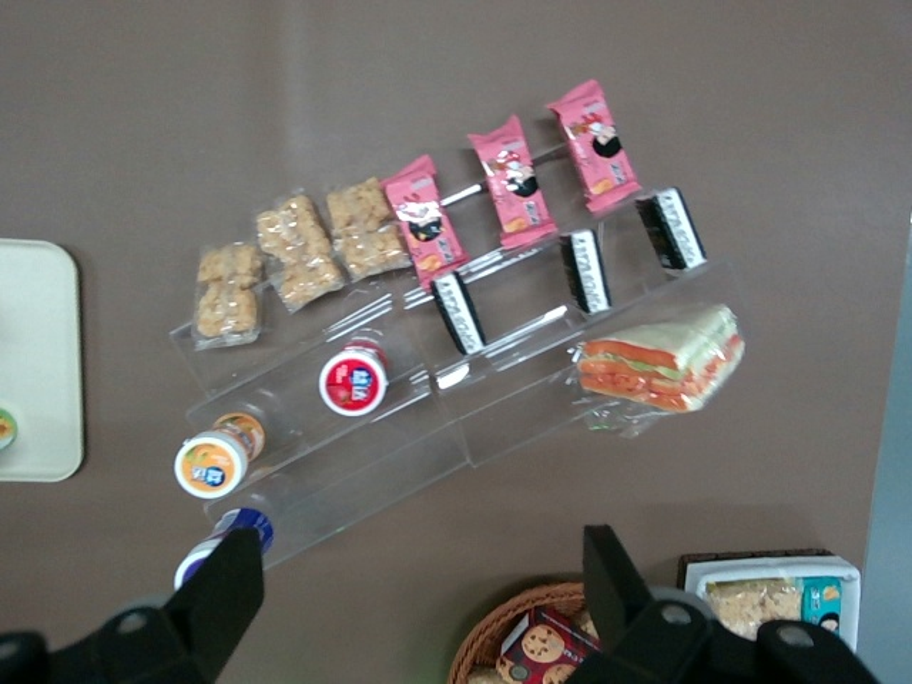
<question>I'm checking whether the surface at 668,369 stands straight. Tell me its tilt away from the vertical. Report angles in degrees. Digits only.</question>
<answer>23</answer>
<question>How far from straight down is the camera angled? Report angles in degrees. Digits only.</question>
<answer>8</answer>
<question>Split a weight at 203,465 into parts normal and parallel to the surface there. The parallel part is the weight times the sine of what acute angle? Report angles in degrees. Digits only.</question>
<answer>3</answer>
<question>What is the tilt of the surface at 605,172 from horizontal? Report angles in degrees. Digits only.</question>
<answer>1</answer>
